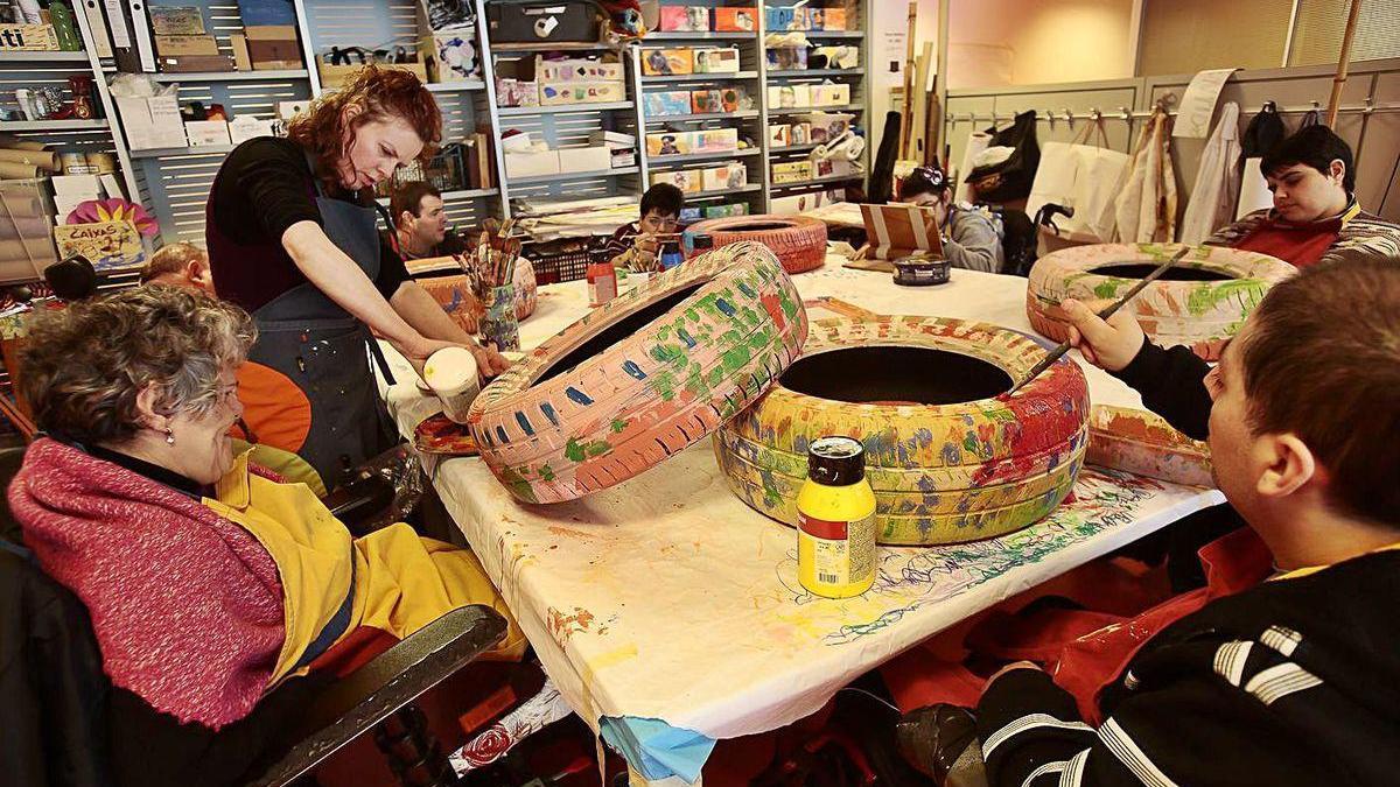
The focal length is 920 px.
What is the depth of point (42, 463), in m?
1.038
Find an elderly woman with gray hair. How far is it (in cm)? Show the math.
Location: (198, 517)
Edges: (30, 328), (497, 655)
Size in the image = sqrt((497 - 30)^2 + (655 - 328)^2) = 570 px
Real size ≈ 71.3 cm
Distance = focal length * real size / size in the image = 920 * 71.3 / 570 = 115.1 cm
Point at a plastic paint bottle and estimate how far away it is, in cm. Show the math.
Location: (835, 521)
Edges: (835, 437), (835, 597)
Size in the image = 597 - 437 = 160 px
Real size ≈ 18.0 cm
Distance = focal length * real size / size in the image = 920 * 18.0 / 160 = 103.5 cm
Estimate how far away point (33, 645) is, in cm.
94.3
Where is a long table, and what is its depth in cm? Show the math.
Location: (728, 573)
Edges: (510, 606), (1216, 494)
Size in the image = sqrt((1216 - 510)^2 + (606 - 494)^2) = 715 px
Real size ≈ 85.7 cm
Distance = focal length * real size / size in the image = 920 * 85.7 / 715 = 110.3 cm
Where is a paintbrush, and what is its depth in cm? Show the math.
Location: (1101, 315)
Edges: (1007, 395), (1189, 246)
Size in the image = sqrt((1189 - 1007)^2 + (395 - 246)^2) = 235 px
Real size ≈ 31.4 cm
Distance = focal length * real size / size in the image = 920 * 31.4 / 235 = 122.9 cm
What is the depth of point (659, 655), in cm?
98.2
